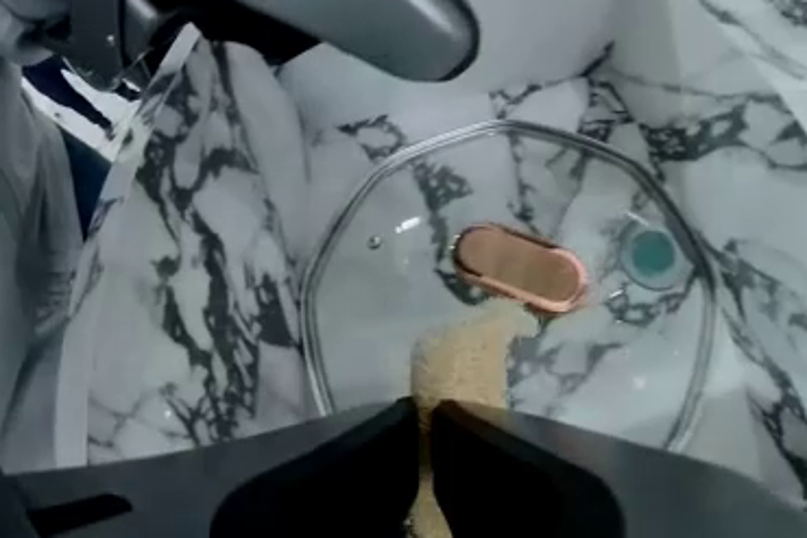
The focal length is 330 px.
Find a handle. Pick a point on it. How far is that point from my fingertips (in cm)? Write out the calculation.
Where the fingertips would meet: at (407, 394), depth: about 10.7 cm
Handle: at (522, 264), depth: about 16.5 cm
Ahead = object depth - fingertip depth = 16.5 - 10.7 = 5.8 cm
Right of the fingertips: about 5.5 cm
Down from the fingertips: about -4.0 cm
Straight-line distance = sqrt(ahead^2 + right^2 + down^2) = sqrt(5.8^2 + 5.5^2 + (-4.0)^2) = 8.9 cm
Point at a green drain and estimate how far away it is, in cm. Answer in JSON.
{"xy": [655, 255], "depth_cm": 22.3}
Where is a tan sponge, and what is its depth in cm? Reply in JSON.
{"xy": [452, 371], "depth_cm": 11.8}
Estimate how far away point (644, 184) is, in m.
0.247
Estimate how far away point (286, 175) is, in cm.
26.1
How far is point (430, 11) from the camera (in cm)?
7.4
